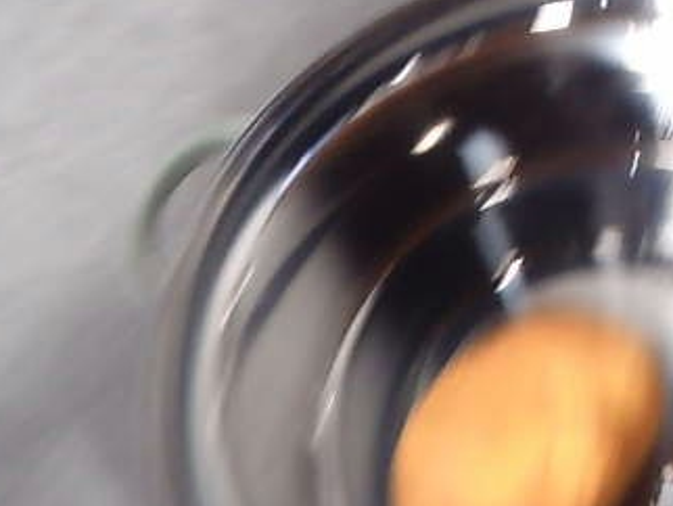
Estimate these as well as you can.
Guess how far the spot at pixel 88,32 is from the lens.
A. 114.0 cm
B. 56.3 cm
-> B.
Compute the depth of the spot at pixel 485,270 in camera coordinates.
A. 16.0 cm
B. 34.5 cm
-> B.
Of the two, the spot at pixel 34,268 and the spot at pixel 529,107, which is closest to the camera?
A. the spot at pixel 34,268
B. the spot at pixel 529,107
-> B.
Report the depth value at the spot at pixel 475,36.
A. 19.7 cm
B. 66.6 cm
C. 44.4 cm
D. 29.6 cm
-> D.
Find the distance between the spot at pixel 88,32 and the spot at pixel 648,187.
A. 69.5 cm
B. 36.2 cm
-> B.
